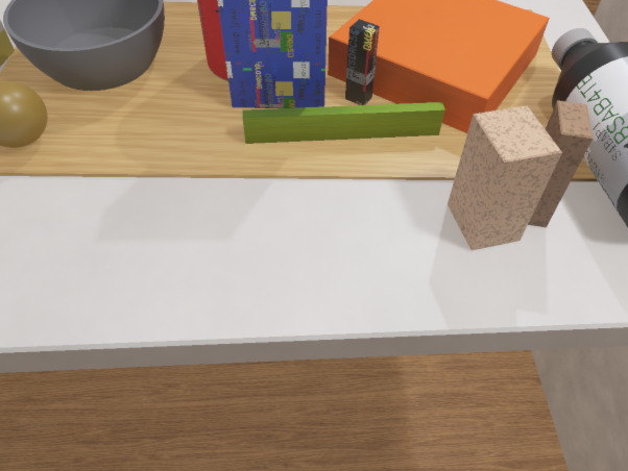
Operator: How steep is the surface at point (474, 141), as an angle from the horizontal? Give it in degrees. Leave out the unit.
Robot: 90
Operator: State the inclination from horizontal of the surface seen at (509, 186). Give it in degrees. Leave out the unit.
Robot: 90
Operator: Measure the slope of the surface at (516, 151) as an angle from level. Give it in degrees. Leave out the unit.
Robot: 0
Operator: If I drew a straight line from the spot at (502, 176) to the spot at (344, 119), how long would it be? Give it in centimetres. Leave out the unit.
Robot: 12.9
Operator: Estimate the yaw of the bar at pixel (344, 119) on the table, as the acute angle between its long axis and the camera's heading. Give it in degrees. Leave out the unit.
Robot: 85
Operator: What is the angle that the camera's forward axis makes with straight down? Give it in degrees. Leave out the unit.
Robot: 38
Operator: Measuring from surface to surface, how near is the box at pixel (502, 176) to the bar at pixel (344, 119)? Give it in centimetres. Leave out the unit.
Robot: 6.1
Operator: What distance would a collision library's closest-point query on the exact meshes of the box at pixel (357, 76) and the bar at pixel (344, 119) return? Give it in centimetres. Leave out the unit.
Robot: 2.5
